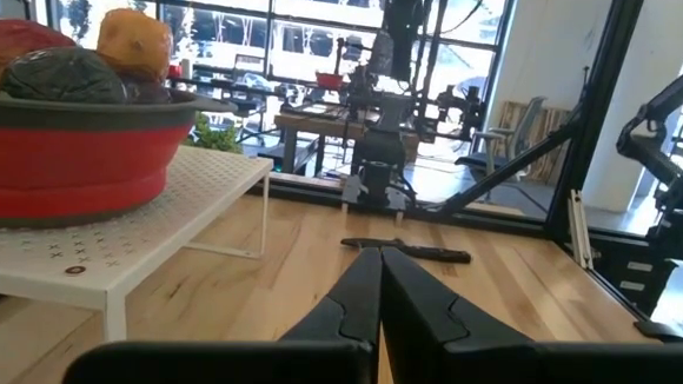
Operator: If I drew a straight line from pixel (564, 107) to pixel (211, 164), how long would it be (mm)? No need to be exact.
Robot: Approx. 4606 mm.
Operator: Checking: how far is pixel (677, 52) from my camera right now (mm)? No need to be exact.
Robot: Approx. 3303 mm.
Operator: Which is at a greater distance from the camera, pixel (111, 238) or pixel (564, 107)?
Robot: Pixel (564, 107).
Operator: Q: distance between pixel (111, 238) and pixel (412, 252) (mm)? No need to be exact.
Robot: Approx. 432 mm.
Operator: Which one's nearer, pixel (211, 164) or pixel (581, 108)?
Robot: Pixel (211, 164).
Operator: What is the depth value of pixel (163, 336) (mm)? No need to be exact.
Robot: Approx. 347 mm.
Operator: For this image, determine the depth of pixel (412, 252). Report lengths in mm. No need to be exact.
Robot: Approx. 580 mm.
